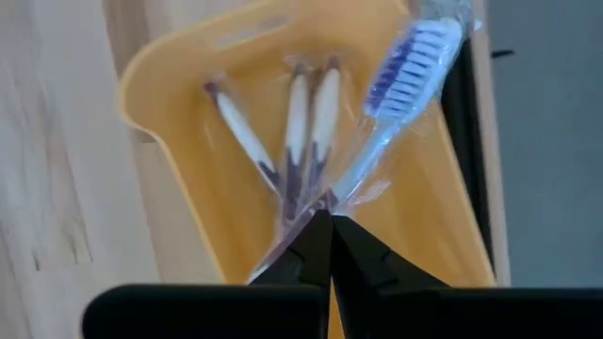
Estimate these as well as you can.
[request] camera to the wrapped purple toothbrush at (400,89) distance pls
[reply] 13.0 centimetres.
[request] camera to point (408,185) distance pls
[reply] 20.6 centimetres.
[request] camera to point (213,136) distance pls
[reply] 20.8 centimetres.
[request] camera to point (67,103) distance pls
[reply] 21.0 centimetres.
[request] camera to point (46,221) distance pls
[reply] 21.6 centimetres.
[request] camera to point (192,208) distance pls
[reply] 17.3 centimetres.
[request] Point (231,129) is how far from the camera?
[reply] 20.8 centimetres.
